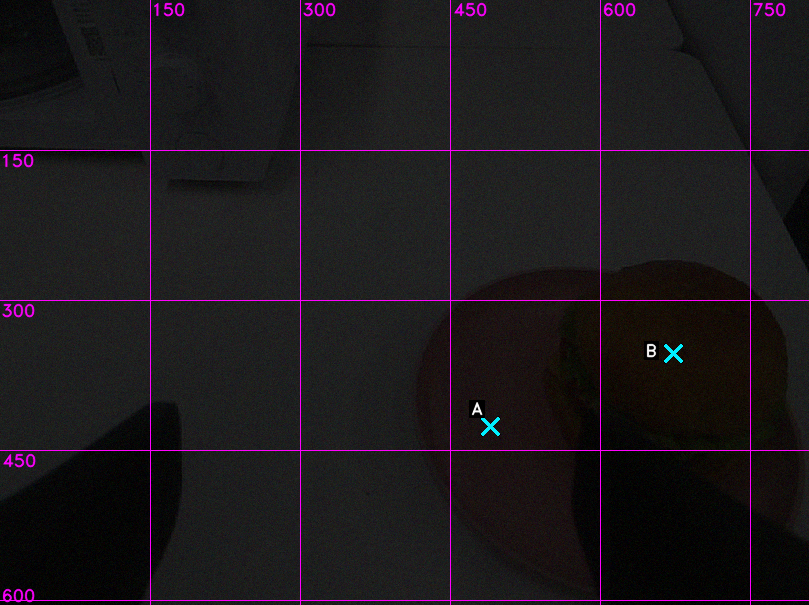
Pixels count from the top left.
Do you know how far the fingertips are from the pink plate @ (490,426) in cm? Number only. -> 27.5
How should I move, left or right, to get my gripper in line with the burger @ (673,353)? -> right
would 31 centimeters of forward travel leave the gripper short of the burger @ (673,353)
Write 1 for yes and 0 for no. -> 0
